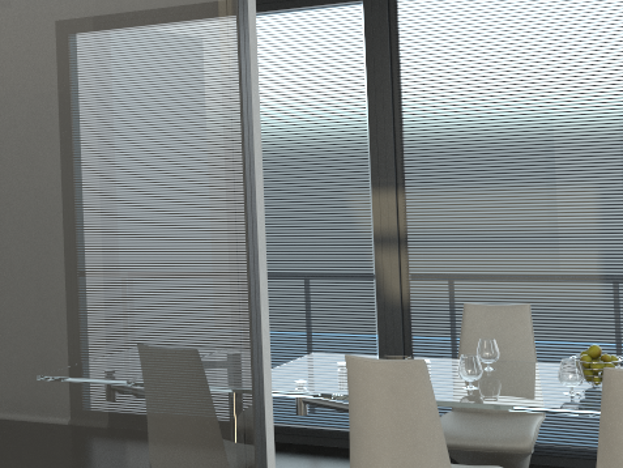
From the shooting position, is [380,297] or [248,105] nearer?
[248,105]

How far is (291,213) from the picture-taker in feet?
22.9

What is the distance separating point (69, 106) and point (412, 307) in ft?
14.5

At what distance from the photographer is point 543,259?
641 centimetres

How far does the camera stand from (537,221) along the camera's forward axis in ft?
21.0

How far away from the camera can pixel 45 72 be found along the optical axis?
2.44m

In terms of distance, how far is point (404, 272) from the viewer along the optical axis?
6734 mm

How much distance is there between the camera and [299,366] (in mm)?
5404

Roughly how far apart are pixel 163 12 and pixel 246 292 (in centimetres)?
85

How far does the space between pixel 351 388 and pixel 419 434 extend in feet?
0.96

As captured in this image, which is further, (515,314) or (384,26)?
(384,26)

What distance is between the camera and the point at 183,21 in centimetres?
298

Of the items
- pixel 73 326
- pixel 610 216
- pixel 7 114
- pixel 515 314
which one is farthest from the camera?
pixel 610 216

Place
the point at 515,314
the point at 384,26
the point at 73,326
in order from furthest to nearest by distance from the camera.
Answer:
the point at 384,26, the point at 515,314, the point at 73,326

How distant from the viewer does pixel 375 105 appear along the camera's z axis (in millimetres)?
6707

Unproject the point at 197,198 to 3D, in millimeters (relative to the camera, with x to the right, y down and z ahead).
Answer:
(-299, -94, 3039)

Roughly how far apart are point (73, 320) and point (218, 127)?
822 mm

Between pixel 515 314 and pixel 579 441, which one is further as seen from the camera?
pixel 579 441

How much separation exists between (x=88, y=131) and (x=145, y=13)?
396 millimetres

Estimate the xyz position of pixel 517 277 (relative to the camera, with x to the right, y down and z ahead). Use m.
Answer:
(1.11, 0.23, 6.45)

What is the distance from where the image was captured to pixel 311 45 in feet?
22.5

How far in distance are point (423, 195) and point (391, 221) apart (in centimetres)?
25

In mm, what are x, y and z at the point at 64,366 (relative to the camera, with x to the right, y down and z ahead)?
(-535, 287, 2505)
